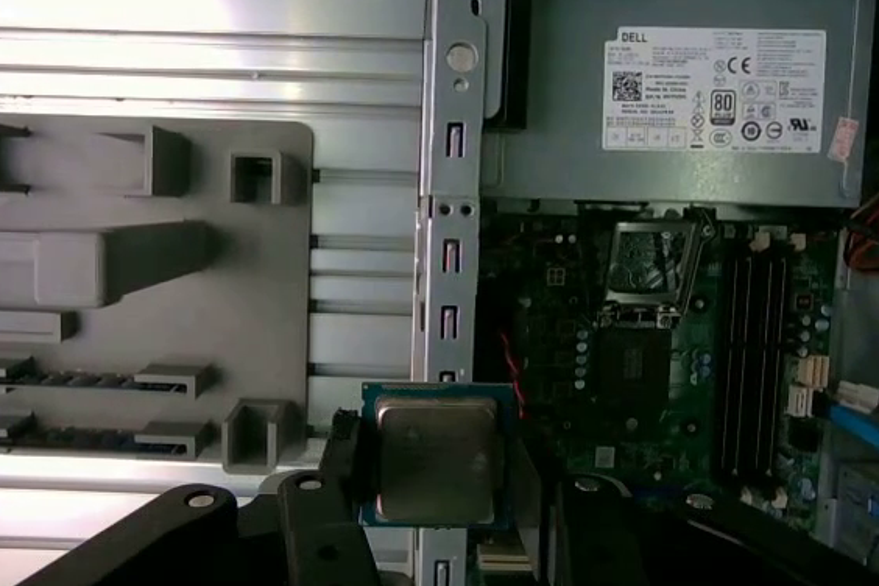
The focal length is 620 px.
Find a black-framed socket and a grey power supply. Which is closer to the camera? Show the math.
Black-framed socket: at (647, 261), depth ≈ 34.9 cm
Grey power supply: at (694, 92), depth ≈ 21.5 cm
Comparison: 21.5 < 34.9
Closer to the camera: grey power supply
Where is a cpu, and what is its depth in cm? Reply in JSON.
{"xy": [437, 457], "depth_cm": 15.4}
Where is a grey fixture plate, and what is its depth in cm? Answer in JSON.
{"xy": [119, 296], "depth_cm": 25.0}
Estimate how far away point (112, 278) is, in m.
0.24
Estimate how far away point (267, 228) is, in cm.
37.2
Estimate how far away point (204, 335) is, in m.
0.38
